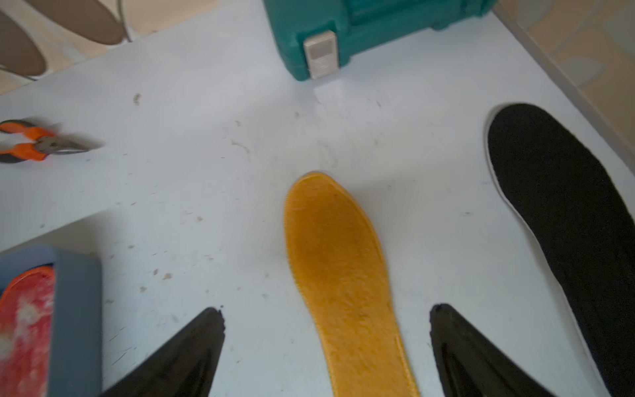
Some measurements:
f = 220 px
**Reading the photo right to left like a line of Arabic text, do you come to the blue-grey storage box at (76, 332) after or before the photo's centre?**
after

**To protect a centred gripper from the blue-grey storage box at (76, 332), on which side should a bumper pad go, right or left?**
left

